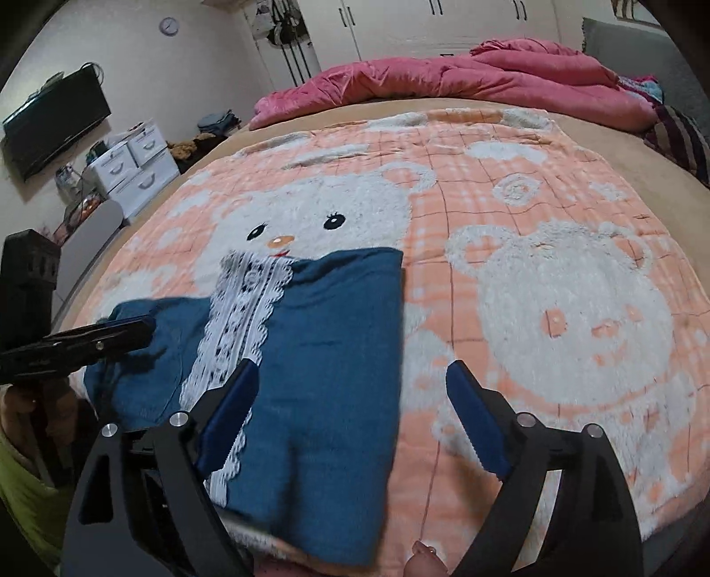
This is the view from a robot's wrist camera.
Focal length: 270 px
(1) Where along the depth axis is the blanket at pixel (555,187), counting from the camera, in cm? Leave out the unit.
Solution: 25.7
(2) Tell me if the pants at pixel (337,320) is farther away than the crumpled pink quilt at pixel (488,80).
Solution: No
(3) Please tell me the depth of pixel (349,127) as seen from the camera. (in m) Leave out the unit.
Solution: 0.561
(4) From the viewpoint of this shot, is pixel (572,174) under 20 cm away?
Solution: No
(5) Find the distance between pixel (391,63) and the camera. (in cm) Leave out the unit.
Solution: 70.9
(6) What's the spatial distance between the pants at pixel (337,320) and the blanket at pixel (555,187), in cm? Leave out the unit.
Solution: 31.6
